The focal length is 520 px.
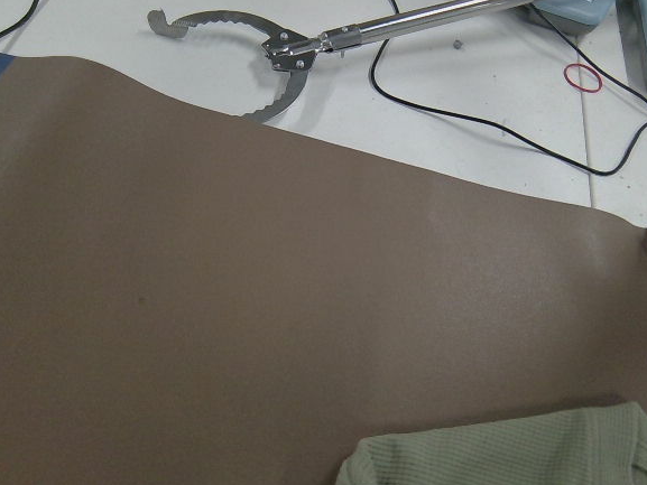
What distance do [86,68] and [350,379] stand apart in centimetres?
21.4

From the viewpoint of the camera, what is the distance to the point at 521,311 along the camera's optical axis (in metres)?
0.252

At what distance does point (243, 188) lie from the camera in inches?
10.38

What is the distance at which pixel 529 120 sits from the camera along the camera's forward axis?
482 millimetres

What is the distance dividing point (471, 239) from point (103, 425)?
188 millimetres

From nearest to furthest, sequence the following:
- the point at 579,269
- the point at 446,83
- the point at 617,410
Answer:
1. the point at 617,410
2. the point at 579,269
3. the point at 446,83

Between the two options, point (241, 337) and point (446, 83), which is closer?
point (241, 337)

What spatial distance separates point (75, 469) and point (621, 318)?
0.252 metres

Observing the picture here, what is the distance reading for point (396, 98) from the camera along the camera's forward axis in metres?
0.467

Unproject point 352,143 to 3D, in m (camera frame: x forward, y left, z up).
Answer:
(0.433, -0.024, 0.082)

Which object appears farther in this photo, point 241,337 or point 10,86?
point 10,86

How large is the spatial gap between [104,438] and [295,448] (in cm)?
7.1

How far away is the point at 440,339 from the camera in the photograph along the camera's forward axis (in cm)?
23.7

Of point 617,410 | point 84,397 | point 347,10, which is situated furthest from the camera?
point 347,10

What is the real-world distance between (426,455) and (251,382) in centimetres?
7.5

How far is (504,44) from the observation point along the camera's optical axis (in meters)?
0.535

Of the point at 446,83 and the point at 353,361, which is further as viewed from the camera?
the point at 446,83

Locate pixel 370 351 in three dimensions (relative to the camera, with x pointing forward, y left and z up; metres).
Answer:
(0.229, -0.021, -0.048)

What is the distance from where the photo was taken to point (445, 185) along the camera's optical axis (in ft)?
0.938

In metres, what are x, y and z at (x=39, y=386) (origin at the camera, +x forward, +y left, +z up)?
(0.200, 0.108, -0.055)

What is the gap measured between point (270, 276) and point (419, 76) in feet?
1.058

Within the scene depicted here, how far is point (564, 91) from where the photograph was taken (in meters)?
0.513

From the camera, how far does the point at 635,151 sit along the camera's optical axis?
19.07 inches
